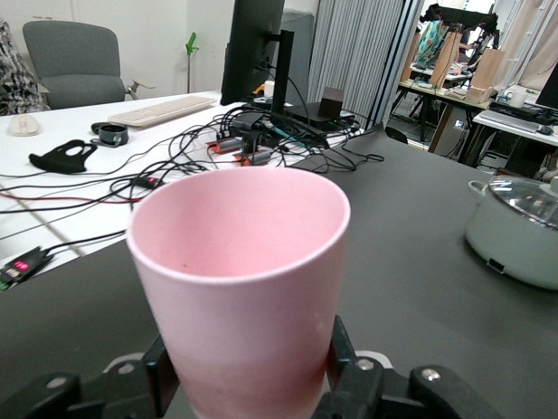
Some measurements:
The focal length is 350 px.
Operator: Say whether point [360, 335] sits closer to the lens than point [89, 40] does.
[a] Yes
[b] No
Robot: a
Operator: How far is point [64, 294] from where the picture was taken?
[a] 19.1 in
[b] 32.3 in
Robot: a
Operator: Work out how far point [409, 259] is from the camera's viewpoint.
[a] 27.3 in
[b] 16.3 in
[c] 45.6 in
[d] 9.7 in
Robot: a
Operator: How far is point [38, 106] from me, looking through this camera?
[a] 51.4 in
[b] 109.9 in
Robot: a
